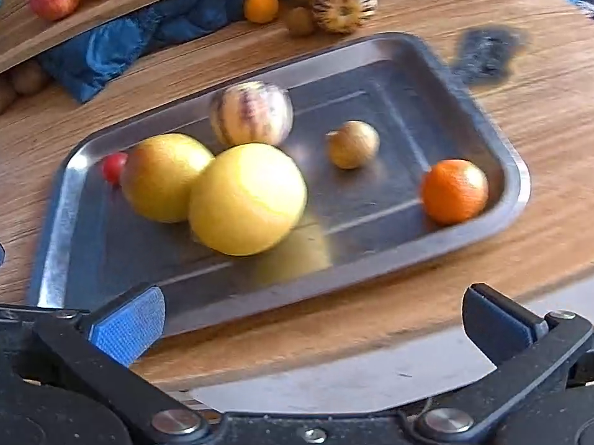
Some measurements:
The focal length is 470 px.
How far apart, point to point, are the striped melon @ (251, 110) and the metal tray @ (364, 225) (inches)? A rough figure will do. 4 inches
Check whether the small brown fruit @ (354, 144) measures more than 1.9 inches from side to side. no
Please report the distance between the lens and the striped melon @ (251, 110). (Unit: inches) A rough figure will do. 11 inches
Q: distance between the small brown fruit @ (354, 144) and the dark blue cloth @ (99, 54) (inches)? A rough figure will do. 13 inches
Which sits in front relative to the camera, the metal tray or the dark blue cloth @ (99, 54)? the metal tray
